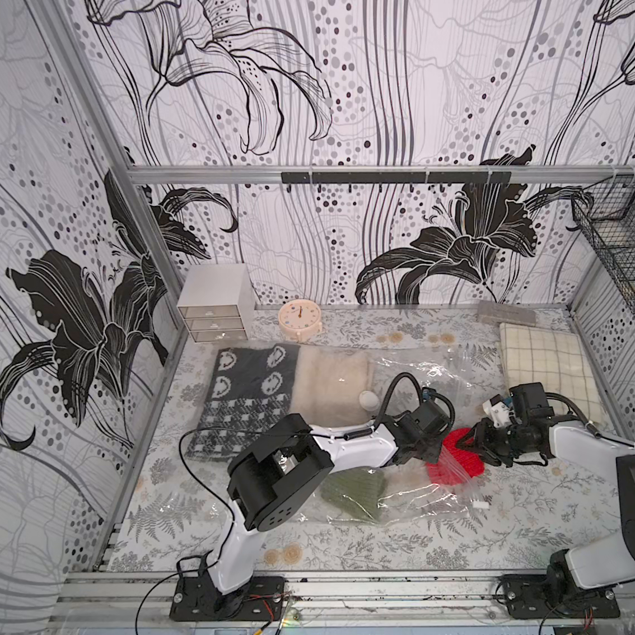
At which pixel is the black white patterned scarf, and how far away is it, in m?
(248, 386), 1.007 m
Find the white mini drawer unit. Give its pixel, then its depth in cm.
(219, 299), 106.5 cm
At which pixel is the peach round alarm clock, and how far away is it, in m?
(299, 320), 1.170 m
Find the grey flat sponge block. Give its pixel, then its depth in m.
(489, 311), 1.180 m
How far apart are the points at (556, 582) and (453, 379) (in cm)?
49.5
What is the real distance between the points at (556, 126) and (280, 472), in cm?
89.5
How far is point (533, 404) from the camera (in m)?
0.760
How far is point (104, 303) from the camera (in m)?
0.883
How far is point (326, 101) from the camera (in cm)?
83.5
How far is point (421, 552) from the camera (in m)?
0.806
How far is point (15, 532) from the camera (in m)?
0.675
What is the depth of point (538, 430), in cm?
69.6
